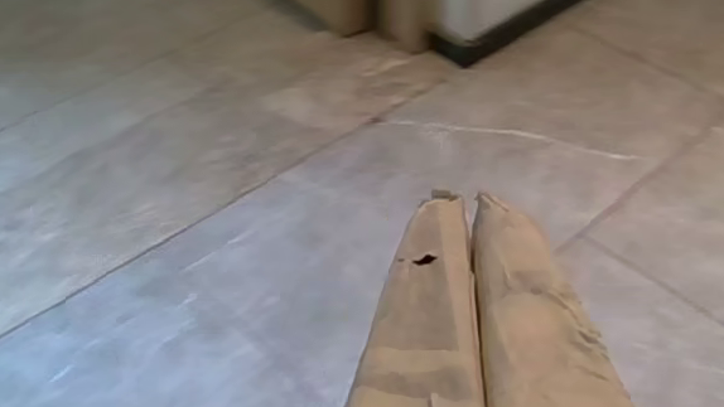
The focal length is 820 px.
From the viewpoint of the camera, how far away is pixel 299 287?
0.999 metres

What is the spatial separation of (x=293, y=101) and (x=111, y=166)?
11.44 inches

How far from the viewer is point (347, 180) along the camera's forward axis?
1.147 meters

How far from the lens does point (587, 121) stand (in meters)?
1.238

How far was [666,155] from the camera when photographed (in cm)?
117.8

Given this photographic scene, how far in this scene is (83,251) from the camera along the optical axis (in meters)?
1.057

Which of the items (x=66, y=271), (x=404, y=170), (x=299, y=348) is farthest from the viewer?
(x=404, y=170)

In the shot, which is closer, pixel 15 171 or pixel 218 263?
pixel 218 263

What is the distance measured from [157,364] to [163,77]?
0.585 m

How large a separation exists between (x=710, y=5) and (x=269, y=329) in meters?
1.046

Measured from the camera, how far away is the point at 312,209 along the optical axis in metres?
1.104

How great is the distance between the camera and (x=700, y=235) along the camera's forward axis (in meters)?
1.052

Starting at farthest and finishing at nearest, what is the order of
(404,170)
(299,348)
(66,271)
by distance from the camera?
(404,170) → (66,271) → (299,348)

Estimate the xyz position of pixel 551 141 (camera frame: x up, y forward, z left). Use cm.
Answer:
(8.9, 120.3, -27.7)

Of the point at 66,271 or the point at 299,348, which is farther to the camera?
the point at 66,271

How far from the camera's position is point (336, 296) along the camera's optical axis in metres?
0.987

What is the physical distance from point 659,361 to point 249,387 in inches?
18.09

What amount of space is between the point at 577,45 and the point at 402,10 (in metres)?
0.303

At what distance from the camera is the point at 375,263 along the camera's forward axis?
3.361 ft

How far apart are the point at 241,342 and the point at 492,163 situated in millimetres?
453

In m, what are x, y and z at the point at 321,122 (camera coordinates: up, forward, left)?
(0.119, 1.248, 0.062)

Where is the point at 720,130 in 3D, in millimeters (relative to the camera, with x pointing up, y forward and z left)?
(108, 1215, -534)

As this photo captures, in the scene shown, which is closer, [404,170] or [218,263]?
[218,263]
